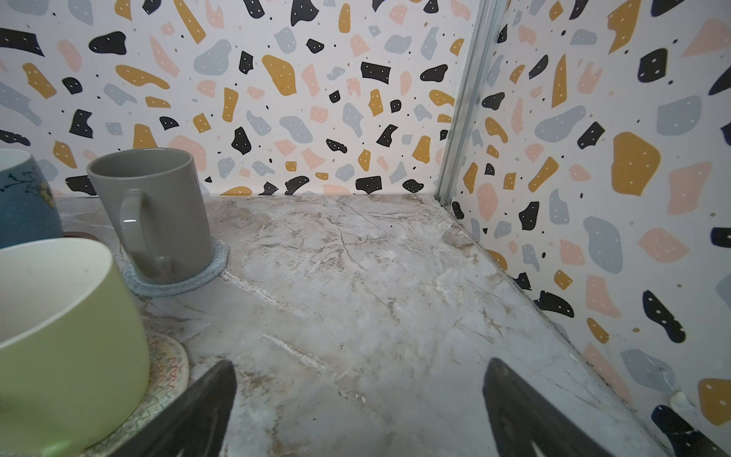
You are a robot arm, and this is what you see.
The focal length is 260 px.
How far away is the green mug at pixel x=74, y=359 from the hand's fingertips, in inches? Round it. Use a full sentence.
The green mug at pixel x=74, y=359 sits 6 in from the gripper's fingertips.
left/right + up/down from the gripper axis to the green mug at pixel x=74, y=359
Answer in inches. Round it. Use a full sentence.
It's 6 in to the left and 1 in down in the gripper's frame.
